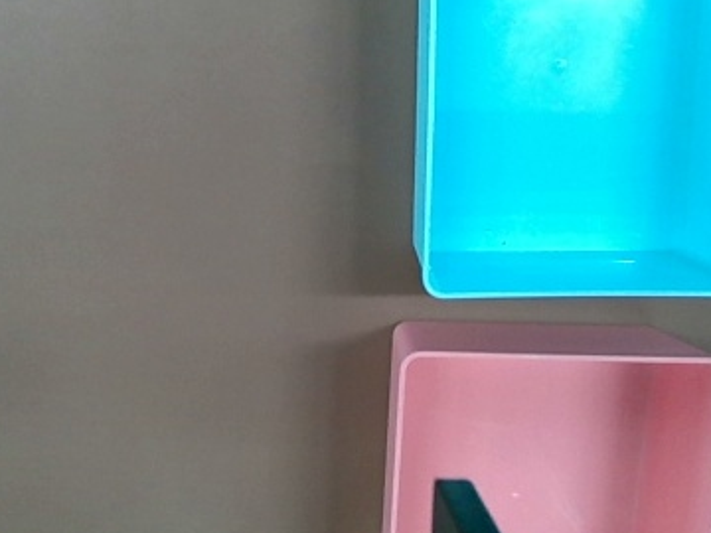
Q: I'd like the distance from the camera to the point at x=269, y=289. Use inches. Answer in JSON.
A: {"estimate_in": 25.0}
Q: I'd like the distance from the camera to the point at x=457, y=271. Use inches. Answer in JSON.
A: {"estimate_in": 23.3}
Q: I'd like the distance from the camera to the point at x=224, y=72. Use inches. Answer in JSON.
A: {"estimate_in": 23.2}
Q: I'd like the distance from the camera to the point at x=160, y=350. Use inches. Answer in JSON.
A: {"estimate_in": 25.2}
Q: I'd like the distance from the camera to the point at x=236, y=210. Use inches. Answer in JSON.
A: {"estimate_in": 24.3}
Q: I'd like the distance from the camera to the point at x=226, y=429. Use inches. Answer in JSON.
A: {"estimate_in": 26.1}
